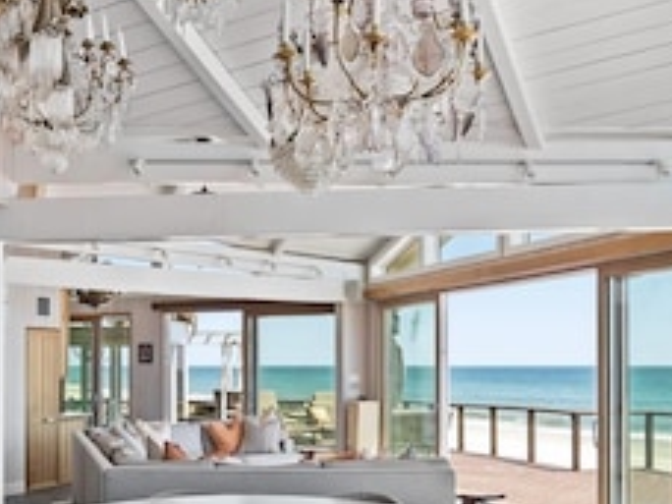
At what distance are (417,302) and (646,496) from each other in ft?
12.8

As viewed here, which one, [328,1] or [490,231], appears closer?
[328,1]

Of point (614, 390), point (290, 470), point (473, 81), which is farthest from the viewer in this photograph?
point (614, 390)

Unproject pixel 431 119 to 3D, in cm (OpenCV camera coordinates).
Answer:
(28, -38, 288)

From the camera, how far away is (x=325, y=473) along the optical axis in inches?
208

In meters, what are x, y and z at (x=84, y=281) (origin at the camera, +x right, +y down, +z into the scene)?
(-2.58, 0.32, 9.33)

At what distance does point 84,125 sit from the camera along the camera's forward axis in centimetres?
316

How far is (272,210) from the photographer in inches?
237

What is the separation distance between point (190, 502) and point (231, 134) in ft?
8.24

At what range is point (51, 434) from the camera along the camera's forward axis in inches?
388

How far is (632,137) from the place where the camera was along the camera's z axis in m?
5.73

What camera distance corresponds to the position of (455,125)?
2973 mm

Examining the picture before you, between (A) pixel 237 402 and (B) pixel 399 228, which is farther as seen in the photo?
(A) pixel 237 402

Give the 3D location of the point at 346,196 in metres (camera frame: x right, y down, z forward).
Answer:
(0.05, -0.33, 5.95)

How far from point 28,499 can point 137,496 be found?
4.28m

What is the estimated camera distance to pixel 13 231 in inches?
239

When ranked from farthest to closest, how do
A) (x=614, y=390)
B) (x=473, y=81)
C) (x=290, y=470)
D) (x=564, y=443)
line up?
(x=564, y=443), (x=614, y=390), (x=290, y=470), (x=473, y=81)

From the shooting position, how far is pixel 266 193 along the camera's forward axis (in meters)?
6.07

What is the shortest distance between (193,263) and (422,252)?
8.29ft

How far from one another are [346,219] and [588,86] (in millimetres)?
1637

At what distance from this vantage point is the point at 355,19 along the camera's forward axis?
9.18 feet

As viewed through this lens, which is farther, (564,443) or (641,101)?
(564,443)

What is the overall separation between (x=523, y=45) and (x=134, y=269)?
608 cm
